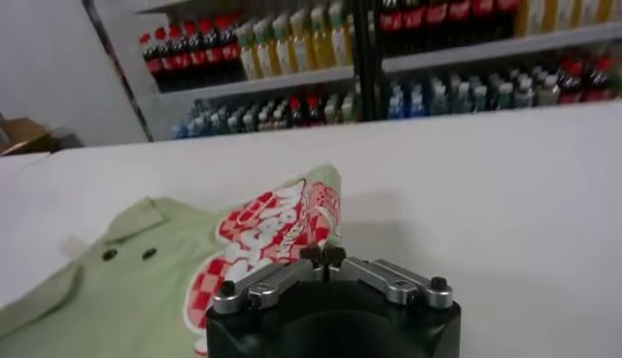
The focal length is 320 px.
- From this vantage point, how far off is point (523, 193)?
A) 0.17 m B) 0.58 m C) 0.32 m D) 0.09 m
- C
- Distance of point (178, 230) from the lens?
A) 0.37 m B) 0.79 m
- A
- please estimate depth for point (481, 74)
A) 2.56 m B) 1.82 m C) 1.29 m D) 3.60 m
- C
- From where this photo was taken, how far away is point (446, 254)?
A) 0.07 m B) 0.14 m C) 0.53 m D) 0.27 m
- D
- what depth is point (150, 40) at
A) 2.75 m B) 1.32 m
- B
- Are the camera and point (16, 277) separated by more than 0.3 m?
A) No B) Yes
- B
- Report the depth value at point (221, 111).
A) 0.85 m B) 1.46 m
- B
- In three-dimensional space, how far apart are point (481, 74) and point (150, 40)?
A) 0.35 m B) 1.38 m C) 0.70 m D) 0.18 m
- B
